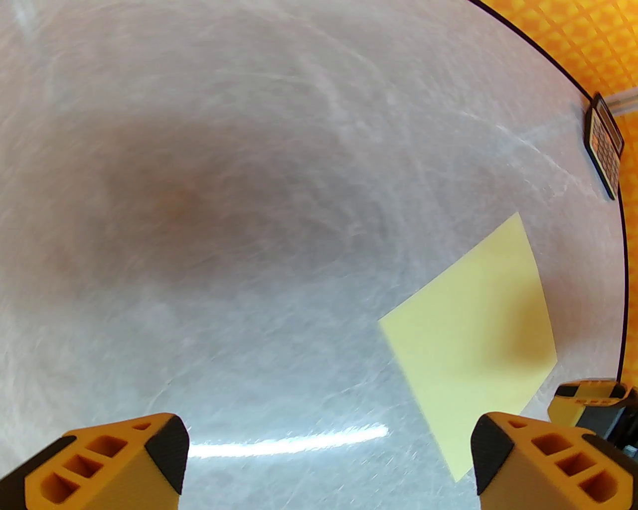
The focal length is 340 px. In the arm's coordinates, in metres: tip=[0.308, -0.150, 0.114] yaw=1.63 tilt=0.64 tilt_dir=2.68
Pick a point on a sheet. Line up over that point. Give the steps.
Sheet: pixel (473, 328)
Spot straight below the gripper: (239, 356)
Offset right in the image ≈ 0.191 m
Offset up in the image ≈ 0.007 m
Image right, in the arm's axes = (cos(yaw), sin(yaw)) = (cos(1.63), sin(1.63)) = (-0.059, 0.998)
Image up, in the arm's axes = (-sin(yaw), cos(yaw)) = (-0.998, -0.059)
Move = offset right · image right + offset up · image up = 0.191 · (-0.059, 0.998) + 0.007 · (-0.998, -0.059) = (-0.018, 0.190) m
Target = tip + move = (0.308, -0.150) + (-0.018, 0.190) = (0.290, 0.040) m
Distance to move = √((-0.018)² + 0.190²) = 0.191 m
Already lined up (within 0.02 m)? 0.191 ≥ 0.02, so no
